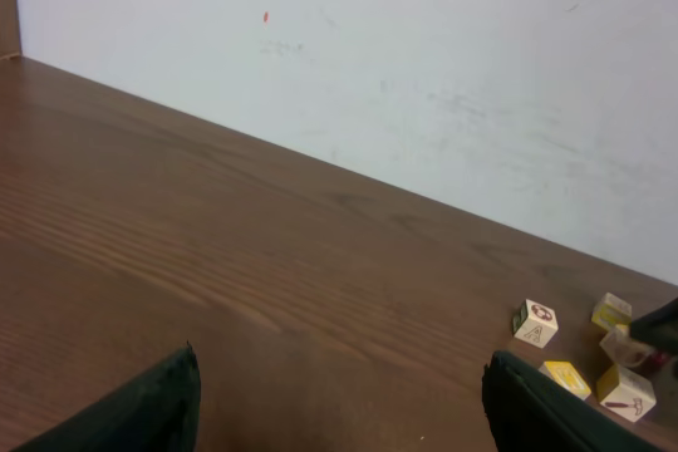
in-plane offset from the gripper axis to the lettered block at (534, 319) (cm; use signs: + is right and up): 18.1, -17.6
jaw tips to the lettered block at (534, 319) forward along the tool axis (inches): 9.3
